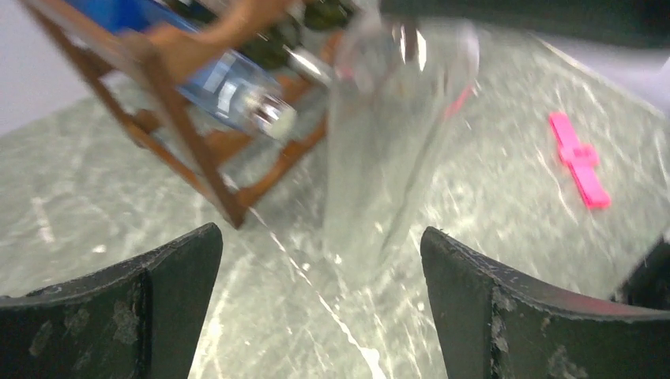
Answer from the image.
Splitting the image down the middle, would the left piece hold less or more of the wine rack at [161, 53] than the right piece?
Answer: more
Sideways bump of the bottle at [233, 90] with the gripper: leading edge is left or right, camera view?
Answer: left
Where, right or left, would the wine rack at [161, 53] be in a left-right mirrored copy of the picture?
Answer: right
